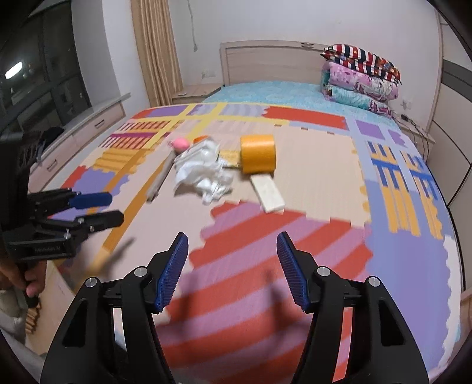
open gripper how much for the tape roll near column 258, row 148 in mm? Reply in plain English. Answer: The tape roll near column 258, row 148 is approximately 40 millimetres in width.
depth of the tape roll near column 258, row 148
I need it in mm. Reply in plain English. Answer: The z-distance from the camera to the tape roll near column 258, row 148 is 205 millimetres.
